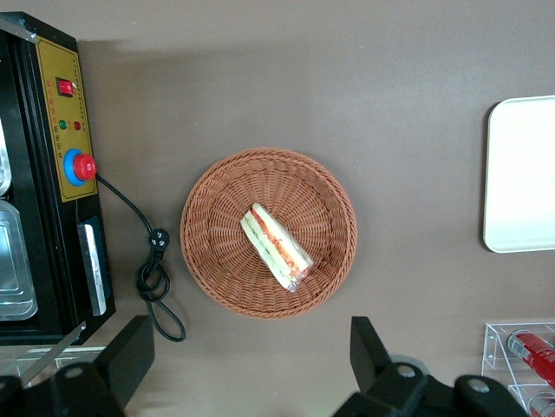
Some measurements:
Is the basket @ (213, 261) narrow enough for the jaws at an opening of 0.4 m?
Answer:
Yes
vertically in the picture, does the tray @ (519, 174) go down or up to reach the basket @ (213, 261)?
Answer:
Down
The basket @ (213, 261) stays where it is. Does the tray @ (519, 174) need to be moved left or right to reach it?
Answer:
Left
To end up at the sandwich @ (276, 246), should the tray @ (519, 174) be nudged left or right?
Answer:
Left
